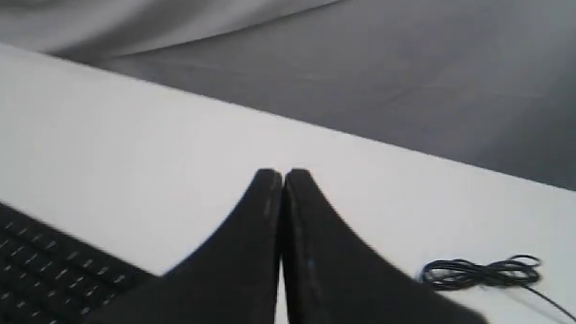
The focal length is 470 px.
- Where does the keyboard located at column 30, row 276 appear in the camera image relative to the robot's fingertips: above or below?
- In the camera image, the keyboard located at column 30, row 276 is below the robot's fingertips.
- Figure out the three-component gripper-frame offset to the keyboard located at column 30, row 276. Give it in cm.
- 21.3cm left, 21.7cm down and 23.2cm forward in the gripper frame.
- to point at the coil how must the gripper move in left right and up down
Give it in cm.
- Jog 20.0cm right and 24.6cm down.
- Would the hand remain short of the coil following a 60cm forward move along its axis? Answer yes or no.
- No.
